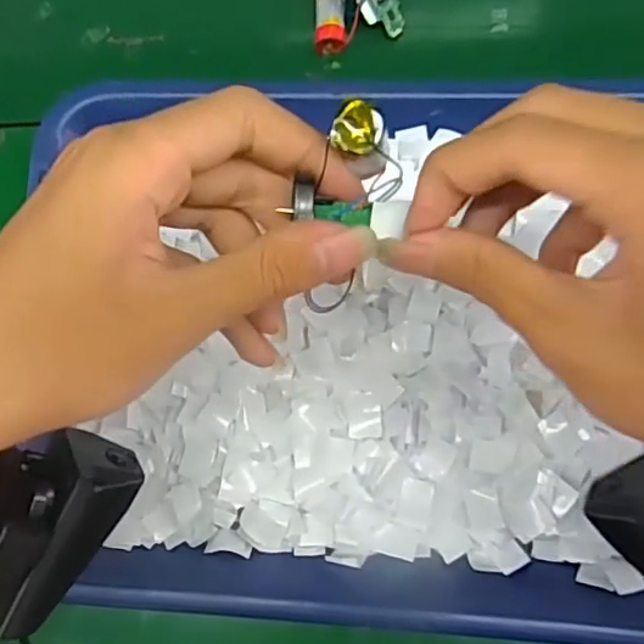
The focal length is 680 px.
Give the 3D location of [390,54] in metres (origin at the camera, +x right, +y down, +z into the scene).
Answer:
(0.036, -0.145, 0.387)

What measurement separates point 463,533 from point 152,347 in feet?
0.63

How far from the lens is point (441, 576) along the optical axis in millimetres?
312

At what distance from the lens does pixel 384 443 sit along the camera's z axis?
32.0 centimetres

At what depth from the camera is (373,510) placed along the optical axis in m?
0.32

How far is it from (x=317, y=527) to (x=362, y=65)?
0.25 metres

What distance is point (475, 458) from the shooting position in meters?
0.32

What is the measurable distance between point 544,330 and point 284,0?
278mm

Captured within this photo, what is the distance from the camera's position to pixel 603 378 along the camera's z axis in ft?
0.63

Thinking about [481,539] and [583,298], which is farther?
[481,539]

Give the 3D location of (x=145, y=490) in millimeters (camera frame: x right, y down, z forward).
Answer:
(-85, 82, 316)

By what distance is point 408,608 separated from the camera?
0.31 metres

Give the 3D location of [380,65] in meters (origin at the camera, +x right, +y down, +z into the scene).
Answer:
(0.031, -0.140, 0.389)

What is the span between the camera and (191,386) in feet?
1.07

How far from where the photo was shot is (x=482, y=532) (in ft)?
1.03

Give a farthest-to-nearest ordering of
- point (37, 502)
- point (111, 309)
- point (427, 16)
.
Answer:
point (427, 16) > point (37, 502) > point (111, 309)

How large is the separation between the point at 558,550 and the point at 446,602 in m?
0.06

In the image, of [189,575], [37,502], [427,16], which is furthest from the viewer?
[427,16]

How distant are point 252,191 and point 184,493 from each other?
166mm

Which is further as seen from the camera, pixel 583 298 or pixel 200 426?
pixel 200 426

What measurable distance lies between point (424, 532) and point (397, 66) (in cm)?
24.9

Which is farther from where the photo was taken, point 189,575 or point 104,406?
point 189,575

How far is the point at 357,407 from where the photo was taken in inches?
12.58
